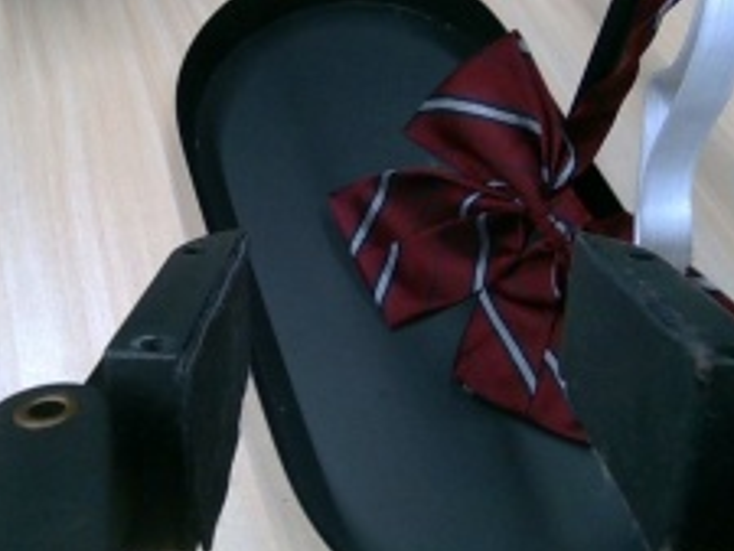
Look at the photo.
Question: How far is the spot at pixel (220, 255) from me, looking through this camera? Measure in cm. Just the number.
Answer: 9.3

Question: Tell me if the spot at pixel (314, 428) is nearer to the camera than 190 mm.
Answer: No.

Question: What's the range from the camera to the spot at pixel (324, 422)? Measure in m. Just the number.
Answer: 0.276

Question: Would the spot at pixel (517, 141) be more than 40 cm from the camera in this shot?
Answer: No.

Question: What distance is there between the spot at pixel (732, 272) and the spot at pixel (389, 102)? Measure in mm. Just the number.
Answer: 167

